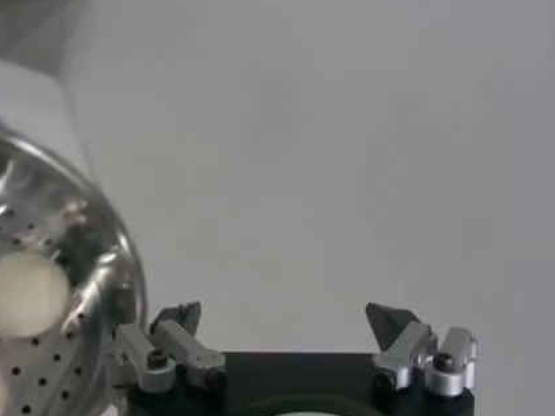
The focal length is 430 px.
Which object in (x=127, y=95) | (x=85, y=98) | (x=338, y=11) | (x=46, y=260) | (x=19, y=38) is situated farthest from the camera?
(x=19, y=38)

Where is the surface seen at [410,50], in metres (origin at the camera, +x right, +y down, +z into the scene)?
(0.135, -0.161, 0.445)

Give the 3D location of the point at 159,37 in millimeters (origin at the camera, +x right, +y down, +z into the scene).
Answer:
(-191, -275, 691)

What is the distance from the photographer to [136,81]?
2.357ft

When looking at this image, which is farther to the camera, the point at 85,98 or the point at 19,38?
the point at 19,38

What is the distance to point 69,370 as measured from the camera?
1.242ft

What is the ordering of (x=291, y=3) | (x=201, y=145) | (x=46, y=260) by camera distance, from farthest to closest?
1. (x=201, y=145)
2. (x=291, y=3)
3. (x=46, y=260)

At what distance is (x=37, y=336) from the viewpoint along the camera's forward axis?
1.233 ft

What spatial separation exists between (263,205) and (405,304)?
8.20 inches

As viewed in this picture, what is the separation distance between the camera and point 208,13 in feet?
2.064

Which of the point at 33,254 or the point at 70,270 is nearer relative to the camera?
the point at 33,254

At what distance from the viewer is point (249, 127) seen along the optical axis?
566 mm

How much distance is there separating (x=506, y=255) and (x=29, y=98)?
783 millimetres

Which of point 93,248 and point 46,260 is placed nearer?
point 46,260

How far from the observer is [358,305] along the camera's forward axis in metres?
0.455

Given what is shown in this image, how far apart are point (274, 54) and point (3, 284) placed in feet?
1.300

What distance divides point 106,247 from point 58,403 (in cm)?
14.9

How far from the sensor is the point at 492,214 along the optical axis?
0.384 m

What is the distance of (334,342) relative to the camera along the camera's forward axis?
468 millimetres

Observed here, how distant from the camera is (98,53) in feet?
2.602

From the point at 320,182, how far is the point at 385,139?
0.088 meters

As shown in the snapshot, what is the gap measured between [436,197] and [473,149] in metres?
0.054

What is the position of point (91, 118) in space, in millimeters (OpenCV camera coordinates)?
(-345, -167, 791)
